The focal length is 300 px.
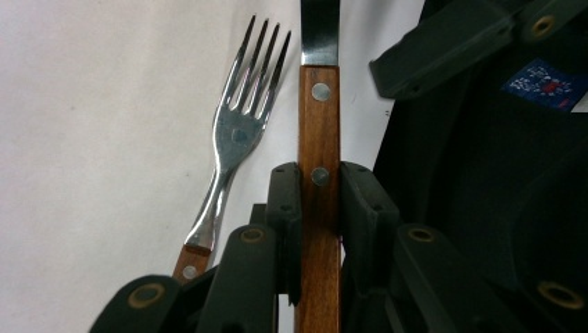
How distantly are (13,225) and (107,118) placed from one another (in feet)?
0.195

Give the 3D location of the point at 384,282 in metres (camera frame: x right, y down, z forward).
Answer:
(0.021, 0.027, 0.071)

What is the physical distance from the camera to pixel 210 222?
0.144m

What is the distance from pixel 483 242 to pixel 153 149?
0.216 meters

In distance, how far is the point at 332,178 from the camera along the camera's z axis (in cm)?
8.7

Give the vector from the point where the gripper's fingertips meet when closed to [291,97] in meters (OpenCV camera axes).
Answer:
(-0.011, -0.042, 0.037)

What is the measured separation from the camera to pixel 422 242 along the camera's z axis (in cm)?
6.4

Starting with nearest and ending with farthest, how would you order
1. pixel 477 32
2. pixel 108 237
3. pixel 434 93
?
pixel 477 32 → pixel 108 237 → pixel 434 93

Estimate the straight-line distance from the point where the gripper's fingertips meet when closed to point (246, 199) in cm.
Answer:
4.8

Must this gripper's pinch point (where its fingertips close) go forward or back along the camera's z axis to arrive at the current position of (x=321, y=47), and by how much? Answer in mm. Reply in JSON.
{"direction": "back", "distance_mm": 27}

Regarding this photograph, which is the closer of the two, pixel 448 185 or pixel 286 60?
pixel 286 60

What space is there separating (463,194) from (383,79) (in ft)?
0.465

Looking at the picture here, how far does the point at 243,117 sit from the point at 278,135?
0.019 m

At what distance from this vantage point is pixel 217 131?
0.143 metres

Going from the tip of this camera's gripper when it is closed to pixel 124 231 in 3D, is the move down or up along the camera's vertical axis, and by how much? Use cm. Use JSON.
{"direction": "down", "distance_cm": 2.2}

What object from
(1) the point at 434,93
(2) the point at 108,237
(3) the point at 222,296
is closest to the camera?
(3) the point at 222,296

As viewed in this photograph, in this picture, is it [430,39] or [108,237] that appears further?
[108,237]

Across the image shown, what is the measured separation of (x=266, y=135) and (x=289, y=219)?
8.6 cm

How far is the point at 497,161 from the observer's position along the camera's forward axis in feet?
0.661

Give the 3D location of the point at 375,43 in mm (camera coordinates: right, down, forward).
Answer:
(43, -66, 160)

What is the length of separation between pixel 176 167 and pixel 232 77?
0.165ft

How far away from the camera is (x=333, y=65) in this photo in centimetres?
8.7

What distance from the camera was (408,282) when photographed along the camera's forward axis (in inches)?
2.31

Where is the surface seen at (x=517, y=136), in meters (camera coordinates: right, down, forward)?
(0.148, -0.020, 0.197)

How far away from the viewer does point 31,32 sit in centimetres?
12.7

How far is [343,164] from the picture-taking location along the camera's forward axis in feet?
0.304

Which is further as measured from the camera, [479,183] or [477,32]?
[479,183]
